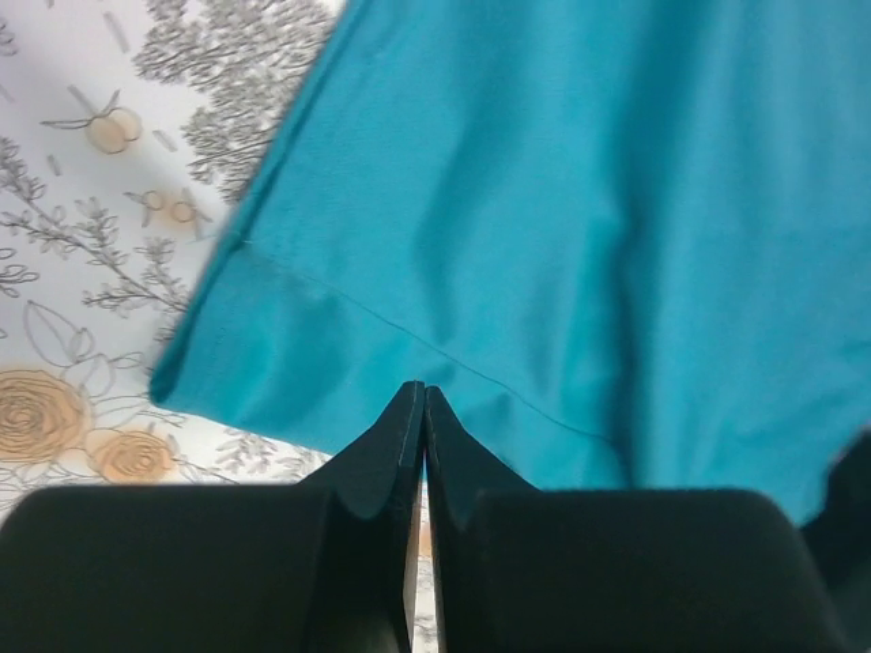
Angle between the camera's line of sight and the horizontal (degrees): 55 degrees
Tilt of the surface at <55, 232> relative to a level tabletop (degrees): 0 degrees
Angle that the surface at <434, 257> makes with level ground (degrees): 15 degrees
